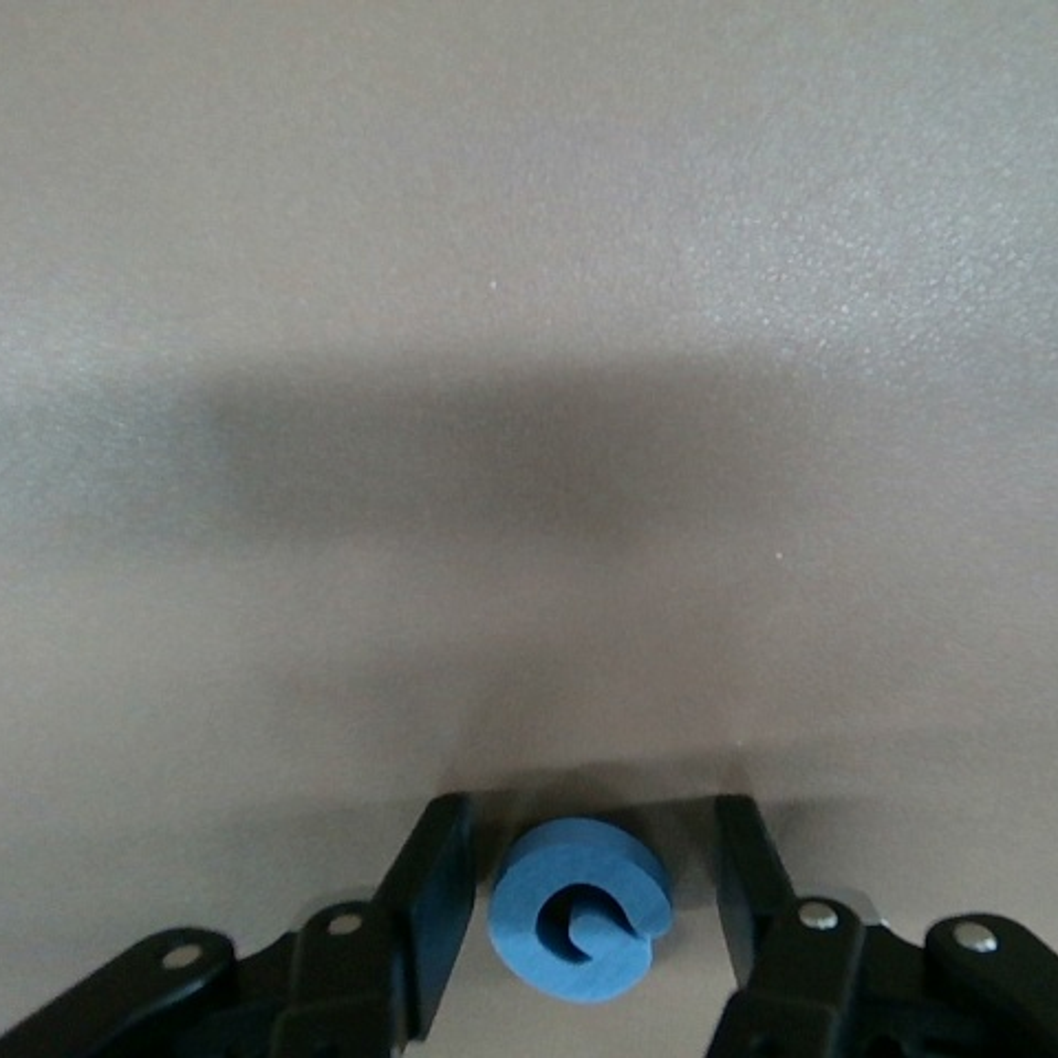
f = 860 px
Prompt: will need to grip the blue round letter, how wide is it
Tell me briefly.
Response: 3.0 cm

